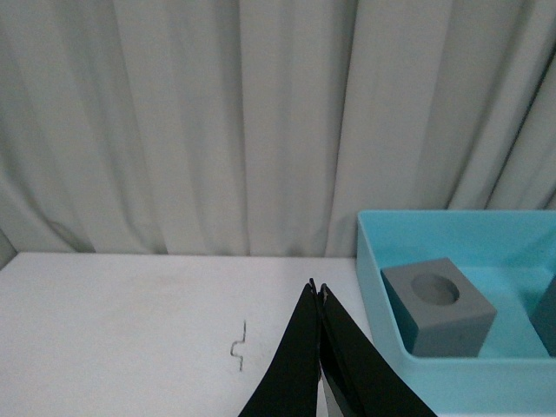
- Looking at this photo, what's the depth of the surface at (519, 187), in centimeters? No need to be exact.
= 47
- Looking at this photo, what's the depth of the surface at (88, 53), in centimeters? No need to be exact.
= 39
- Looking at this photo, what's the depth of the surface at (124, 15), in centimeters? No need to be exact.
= 36
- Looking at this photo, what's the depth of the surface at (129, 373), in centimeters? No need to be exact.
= 40
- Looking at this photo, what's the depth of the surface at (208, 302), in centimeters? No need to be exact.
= 49
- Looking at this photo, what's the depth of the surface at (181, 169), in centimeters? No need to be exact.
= 46
